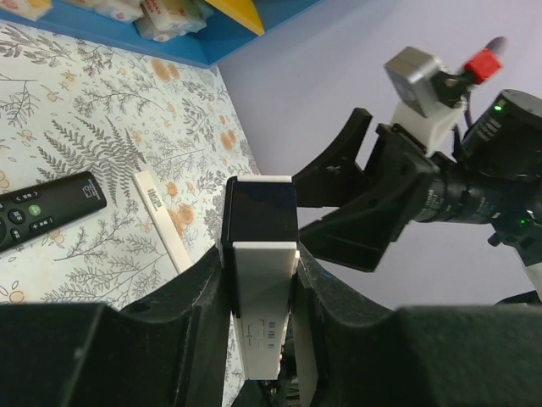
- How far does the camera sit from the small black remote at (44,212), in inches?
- Roughly 10.4 inches from the viewpoint.
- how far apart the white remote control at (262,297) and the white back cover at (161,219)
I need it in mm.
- Best guess: 309 millimetres.
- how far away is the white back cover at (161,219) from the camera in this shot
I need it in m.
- It's about 0.403 metres away.
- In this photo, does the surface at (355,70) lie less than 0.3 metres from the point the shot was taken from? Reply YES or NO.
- NO.
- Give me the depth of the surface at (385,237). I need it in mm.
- Estimated at 257 millimetres.
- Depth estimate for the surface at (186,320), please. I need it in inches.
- The depth is 2.4 inches.
